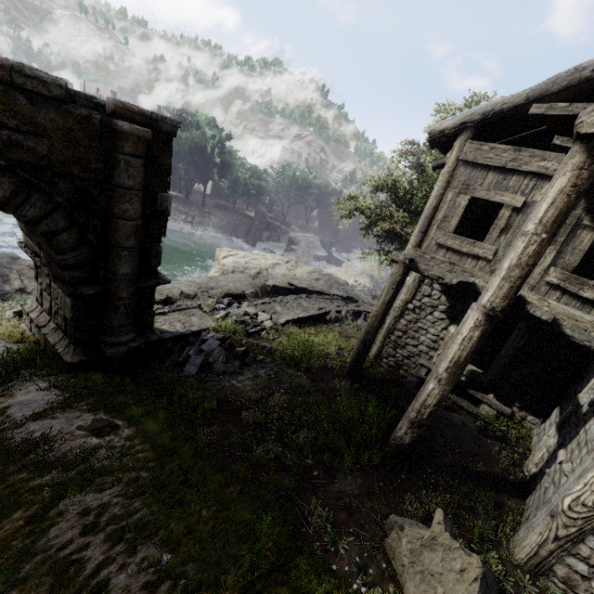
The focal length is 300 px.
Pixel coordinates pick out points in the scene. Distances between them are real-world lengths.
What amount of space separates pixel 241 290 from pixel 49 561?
14.2 meters

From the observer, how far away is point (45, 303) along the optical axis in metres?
7.58

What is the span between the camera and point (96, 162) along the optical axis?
225 inches

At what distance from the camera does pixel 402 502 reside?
5133mm

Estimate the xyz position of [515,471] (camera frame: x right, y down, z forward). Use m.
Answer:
(4.83, 3.87, 6.56)

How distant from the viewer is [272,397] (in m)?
7.42

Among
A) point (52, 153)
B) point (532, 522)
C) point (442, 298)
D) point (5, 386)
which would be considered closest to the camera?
point (532, 522)

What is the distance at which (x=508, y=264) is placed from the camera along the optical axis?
14.9 ft

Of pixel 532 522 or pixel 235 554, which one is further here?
pixel 532 522

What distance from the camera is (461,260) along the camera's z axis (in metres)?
7.27

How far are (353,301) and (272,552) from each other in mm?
18248

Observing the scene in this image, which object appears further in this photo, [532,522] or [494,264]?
[494,264]

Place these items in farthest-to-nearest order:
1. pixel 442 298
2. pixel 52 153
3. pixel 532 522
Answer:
pixel 442 298 > pixel 52 153 > pixel 532 522

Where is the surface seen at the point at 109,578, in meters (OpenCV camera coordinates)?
(-2.03, 3.06, 3.23)

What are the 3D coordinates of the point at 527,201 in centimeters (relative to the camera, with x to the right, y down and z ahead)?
(488, -201, 629)

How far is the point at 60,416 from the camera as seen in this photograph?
5234 millimetres

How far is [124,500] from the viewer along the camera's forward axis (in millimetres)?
4035

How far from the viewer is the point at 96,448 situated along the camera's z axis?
4.73 m

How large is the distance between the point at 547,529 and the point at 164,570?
522cm

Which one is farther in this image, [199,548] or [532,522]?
[532,522]

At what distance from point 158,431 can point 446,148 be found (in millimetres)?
9635

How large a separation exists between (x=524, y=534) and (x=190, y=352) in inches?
319

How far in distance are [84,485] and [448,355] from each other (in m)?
5.92
